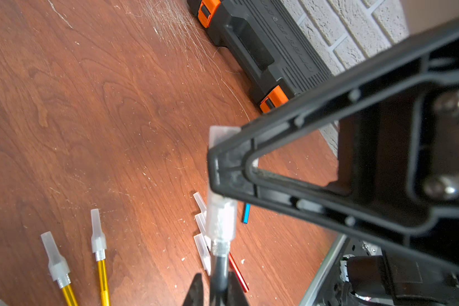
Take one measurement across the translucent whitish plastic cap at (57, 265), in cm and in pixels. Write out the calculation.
True span ≈ 4.8 cm
Edge pixels: (44, 233), (65, 285)
Span in pixels = √((65 − 44)² + (285 − 233)²) = 56 px
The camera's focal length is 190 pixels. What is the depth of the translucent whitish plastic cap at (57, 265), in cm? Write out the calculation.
Distance from the camera = focal length × true span ÷ span in pixels = 190 × 4.8 ÷ 56 = 16.3 cm
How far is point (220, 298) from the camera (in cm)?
7.8
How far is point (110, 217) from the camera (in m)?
0.21
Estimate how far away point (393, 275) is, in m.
0.27
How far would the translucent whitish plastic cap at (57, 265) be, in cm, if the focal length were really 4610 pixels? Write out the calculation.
Distance from the camera = focal length × true span ÷ span in pixels = 4610 × 4.8 ÷ 56 = 395.1 cm
